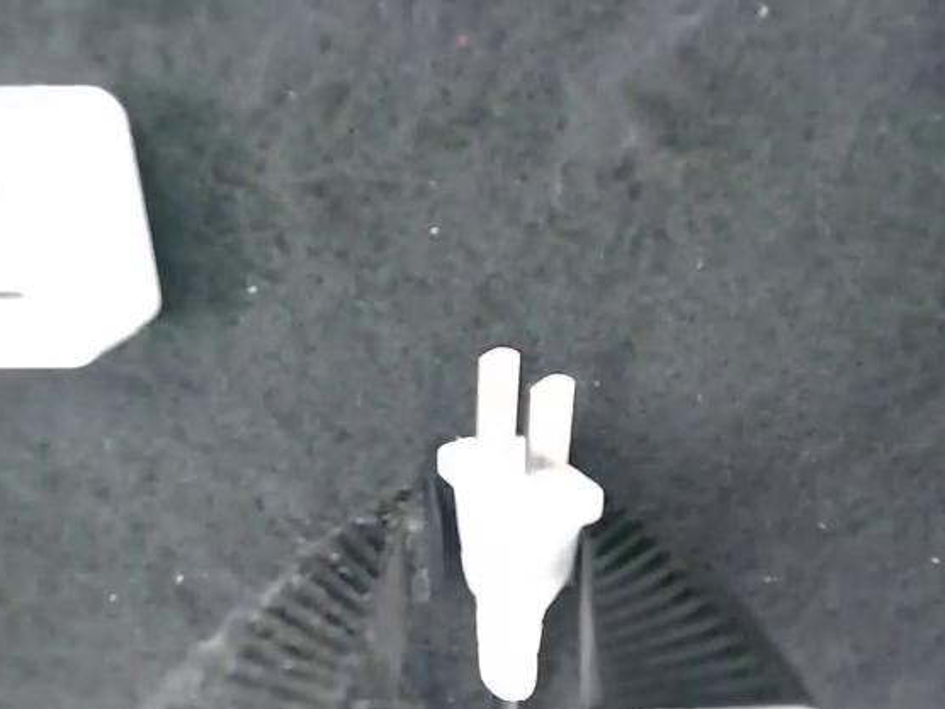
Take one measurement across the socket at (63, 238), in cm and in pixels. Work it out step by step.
True span ≈ 3.1 cm
Edges: (63, 85), (63, 368)
Span in pixels = 368 − 85 = 283 px
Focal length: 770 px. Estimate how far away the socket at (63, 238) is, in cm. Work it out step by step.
Distance from the camera = focal length × true span / span in pixels = 770 × 3.1 / 283 = 8.4 cm
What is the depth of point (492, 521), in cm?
10.5
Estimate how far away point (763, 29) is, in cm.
9.3
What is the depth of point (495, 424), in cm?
11.0
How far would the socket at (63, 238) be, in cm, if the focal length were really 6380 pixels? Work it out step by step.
Distance from the camera = focal length × true span / span in pixels = 6380 × 3.1 / 283 = 69.9 cm
